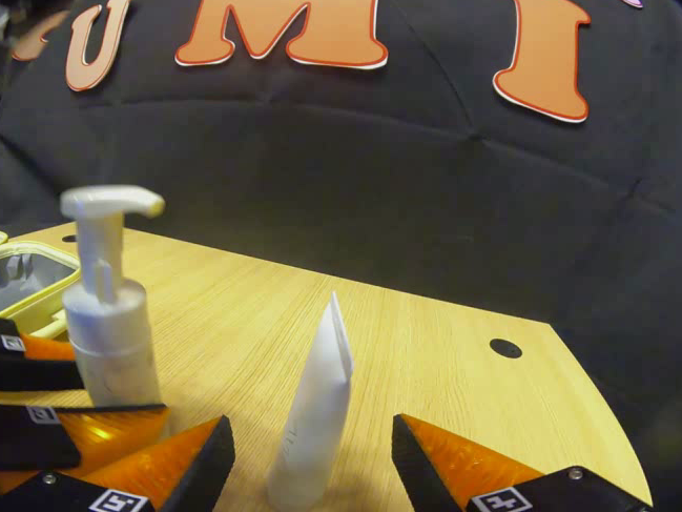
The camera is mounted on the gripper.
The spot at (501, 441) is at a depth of 259 mm.
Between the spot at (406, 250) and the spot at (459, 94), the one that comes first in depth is the spot at (459, 94).
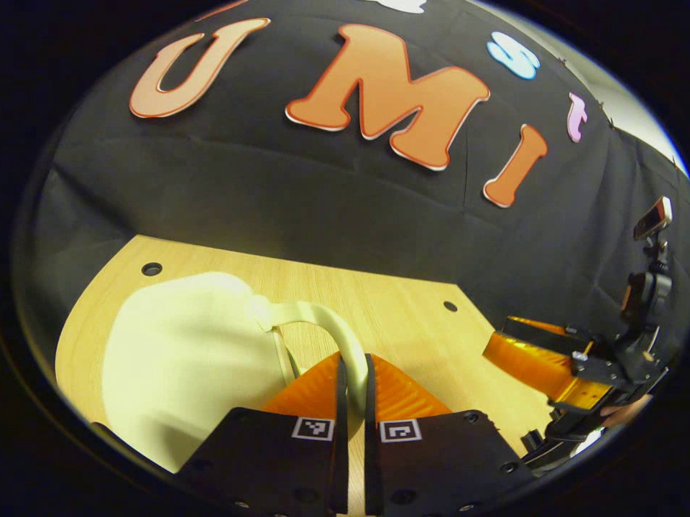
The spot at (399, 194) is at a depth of 503 mm.
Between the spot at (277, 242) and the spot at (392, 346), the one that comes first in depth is the spot at (392, 346).
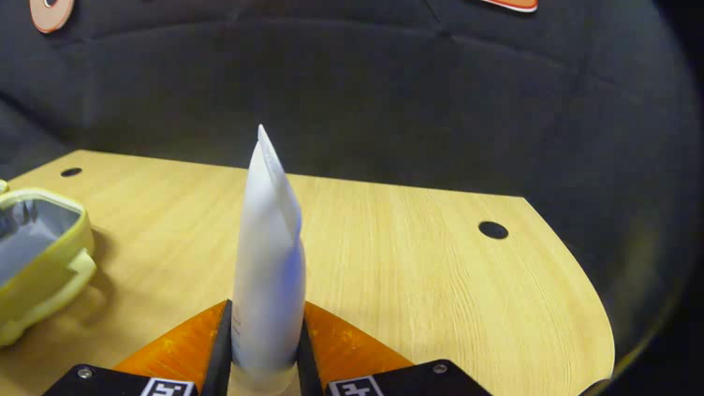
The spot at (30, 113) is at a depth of 430 mm.
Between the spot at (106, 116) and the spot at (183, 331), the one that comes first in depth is the spot at (183, 331).
